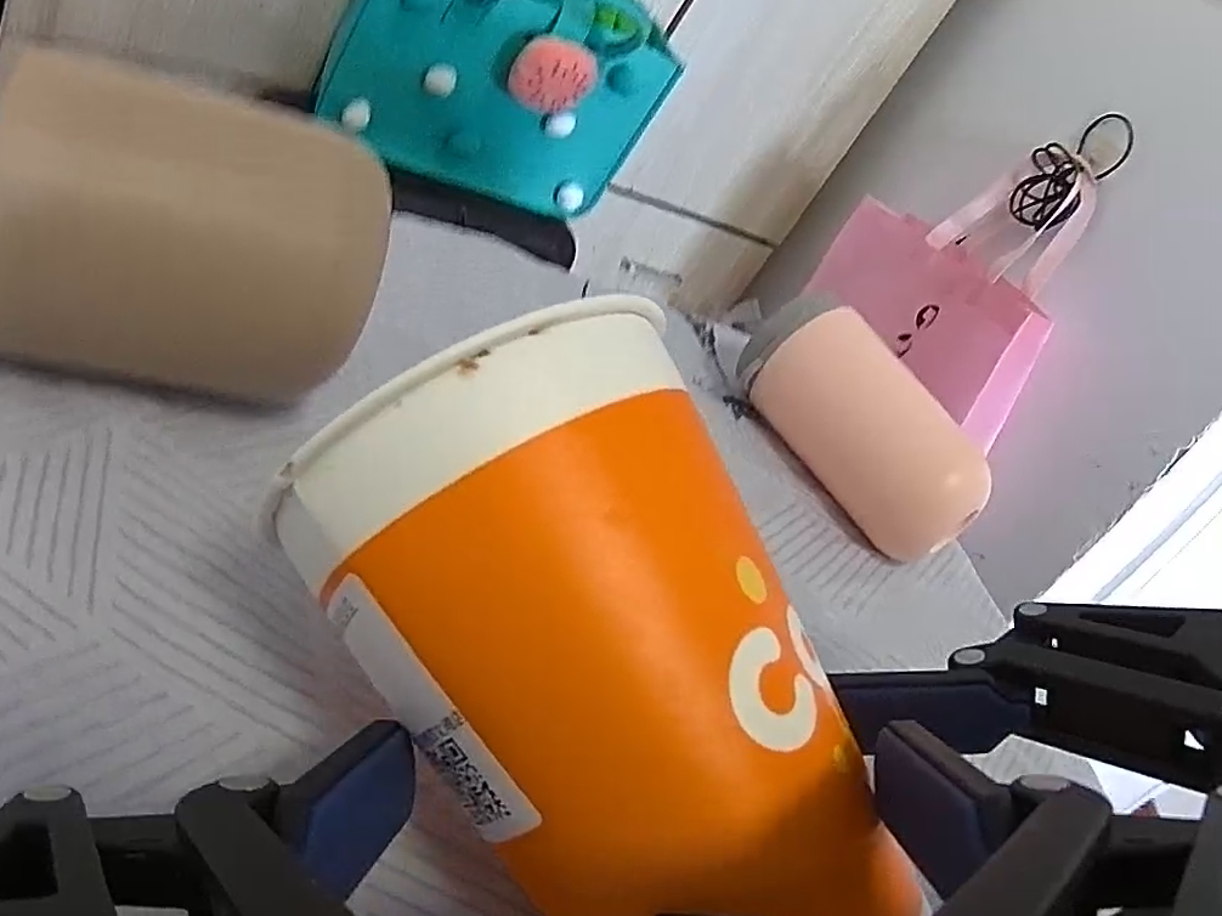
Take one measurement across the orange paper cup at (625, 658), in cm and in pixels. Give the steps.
Physical span ≈ 6.4 cm
Edge pixels: (424, 750), (783, 587)
Span in pixels = sqrt((783 - 424)^2 + (750 - 587)^2) = 394 px
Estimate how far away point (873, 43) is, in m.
1.03
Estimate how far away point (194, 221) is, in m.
0.17
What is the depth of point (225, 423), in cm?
22.0
